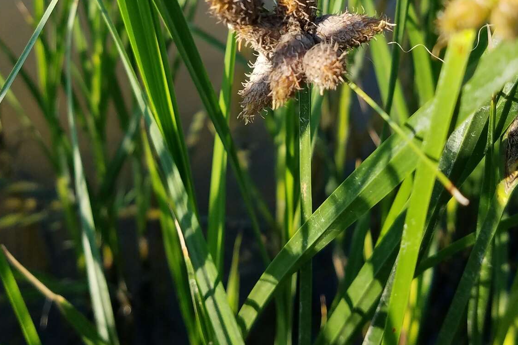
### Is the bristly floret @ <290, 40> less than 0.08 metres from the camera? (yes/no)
no

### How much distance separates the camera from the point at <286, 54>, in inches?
approximately 7.0 inches

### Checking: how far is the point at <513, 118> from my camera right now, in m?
approximately 0.200 metres

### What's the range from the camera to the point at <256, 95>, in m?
approximately 0.183 metres

